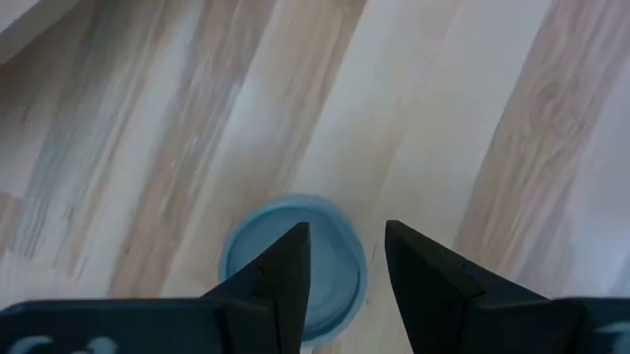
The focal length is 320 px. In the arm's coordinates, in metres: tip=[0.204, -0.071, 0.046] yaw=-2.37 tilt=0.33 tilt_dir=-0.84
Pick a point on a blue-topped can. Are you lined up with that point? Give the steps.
Blue-topped can: at (333, 261)
Where the gripper would land: (333, 208)
Gap right in the picture ~ -0.001 m
Gap up in the picture ~ -0.027 m
Picture right, in the arm's axes = (cos(yaw), sin(yaw)) = (cos(-2.37), sin(-2.37)) = (-0.717, -0.697)
Picture up, in the arm's axes = (-sin(yaw), cos(yaw)) = (0.697, -0.717)
Move = gap right * picture right + gap up * picture up = -0.001 * (-0.717, -0.697) + (-0.027) * (0.697, -0.717) = (-0.018, 0.020) m
Goal = tip + move = (0.204, -0.071) + (-0.018, 0.020) = (0.186, -0.051) m
Distance to move = sqrt((-0.018)**2 + 0.020**2) = 0.027 m
Lined up (within 0.02 m)? 0.027 >= 0.02, so no
